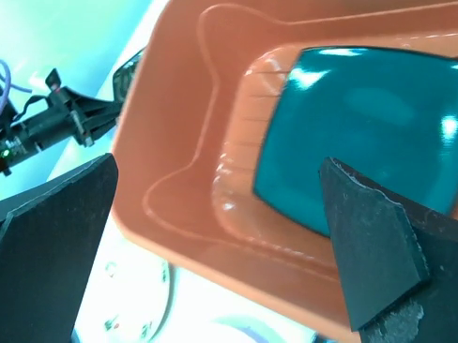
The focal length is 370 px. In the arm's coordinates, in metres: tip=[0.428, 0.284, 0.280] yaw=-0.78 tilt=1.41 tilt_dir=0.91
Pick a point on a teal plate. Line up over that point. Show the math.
Teal plate: at (368, 128)
Going straight down, the gripper lands at: (375, 240)
Offset right in the image ≈ 0.012 m
Offset up in the image ≈ 0.096 m
Image right, in the arm's axes = (cos(yaw), sin(yaw)) = (cos(-0.78), sin(-0.78)) = (0.711, -0.703)
Image up, in the arm's axes = (-sin(yaw), cos(yaw)) = (0.703, 0.711)
Move = offset right × image right + offset up × image up = 0.012 × (0.711, -0.703) + 0.096 × (0.703, 0.711) = (0.076, 0.060) m
Target = tip + move = (0.428, 0.284) + (0.076, 0.060) = (0.504, 0.344) m
Distance to move = √(0.076² + 0.060²) = 0.097 m
Lined up before moving (within 0.02 m)? 0.097 ≥ 0.02, so no
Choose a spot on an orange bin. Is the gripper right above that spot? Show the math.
Orange bin: at (175, 128)
Going straight down, the gripper lands at: (375, 240)
Offset right in the image ≈ -0.180 m
Offset up in the image ≈ 0.130 m
Image right, in the arm's axes = (cos(yaw), sin(yaw)) = (cos(-0.78), sin(-0.78)) = (0.711, -0.703)
Image up, in the arm's axes = (-sin(yaw), cos(yaw)) = (0.703, 0.711)
Move = offset right × image right + offset up × image up = -0.180 × (0.711, -0.703) + 0.130 × (0.703, 0.711) = (-0.037, 0.219) m
Target = tip + move = (0.428, 0.284) + (-0.037, 0.219) = (0.391, 0.503) m
Distance to move = √((-0.037)² + 0.219²) = 0.222 m
Lined up (within 0.02 m)? 0.222 ≥ 0.02, so no
